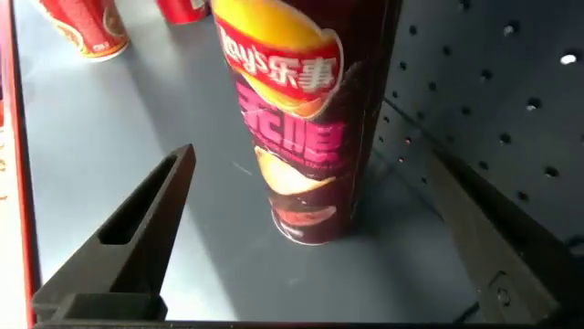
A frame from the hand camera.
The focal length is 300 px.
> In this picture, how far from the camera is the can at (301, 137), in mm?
The camera is 141mm from the can at (301, 137).
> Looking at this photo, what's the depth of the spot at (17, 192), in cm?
Looks like 28.9cm.
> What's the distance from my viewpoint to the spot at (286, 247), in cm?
Around 24.7cm.
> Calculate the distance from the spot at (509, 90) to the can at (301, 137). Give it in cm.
Looks like 10.9cm.
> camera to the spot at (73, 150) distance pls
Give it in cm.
Depth: 32.0cm.
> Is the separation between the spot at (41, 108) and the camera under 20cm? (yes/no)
no
